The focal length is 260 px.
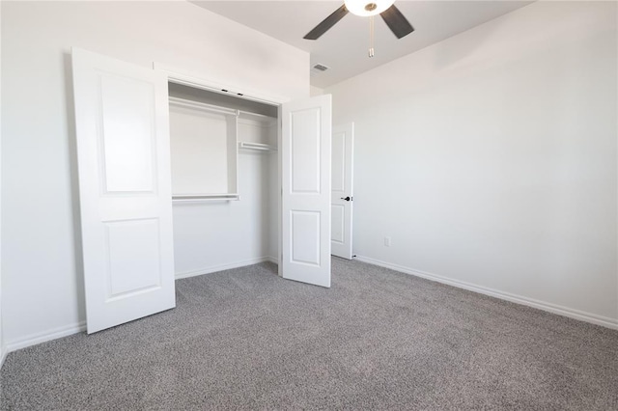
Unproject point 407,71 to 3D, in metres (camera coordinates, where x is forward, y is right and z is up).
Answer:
(3.39, 1.29, 1.74)

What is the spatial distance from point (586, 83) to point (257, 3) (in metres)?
2.97

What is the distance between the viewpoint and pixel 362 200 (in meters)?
4.01

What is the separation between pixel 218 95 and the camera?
3.36m

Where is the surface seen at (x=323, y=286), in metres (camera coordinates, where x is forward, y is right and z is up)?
(2.98, 0.16, -0.92)

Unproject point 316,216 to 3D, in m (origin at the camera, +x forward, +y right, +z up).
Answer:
(2.99, 0.08, -0.13)

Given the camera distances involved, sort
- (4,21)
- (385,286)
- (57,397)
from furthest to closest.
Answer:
1. (385,286)
2. (4,21)
3. (57,397)

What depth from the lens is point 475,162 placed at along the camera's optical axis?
2840mm

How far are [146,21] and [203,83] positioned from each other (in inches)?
24.4

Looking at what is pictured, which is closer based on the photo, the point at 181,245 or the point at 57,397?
the point at 57,397

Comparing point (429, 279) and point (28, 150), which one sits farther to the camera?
point (429, 279)

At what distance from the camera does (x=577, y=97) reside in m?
2.23

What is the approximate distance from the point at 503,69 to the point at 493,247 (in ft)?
5.93

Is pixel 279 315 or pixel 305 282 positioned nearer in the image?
pixel 279 315

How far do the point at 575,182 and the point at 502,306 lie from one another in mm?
1280

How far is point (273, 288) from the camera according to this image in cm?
291

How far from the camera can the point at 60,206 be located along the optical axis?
6.41 feet

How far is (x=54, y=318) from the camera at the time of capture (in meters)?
1.98

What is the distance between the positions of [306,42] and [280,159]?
4.69 ft

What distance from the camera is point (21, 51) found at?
1798 mm

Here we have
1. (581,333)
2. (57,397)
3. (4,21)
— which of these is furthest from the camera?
(581,333)

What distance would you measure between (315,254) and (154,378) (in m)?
1.84

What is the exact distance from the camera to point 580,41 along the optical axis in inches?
86.6
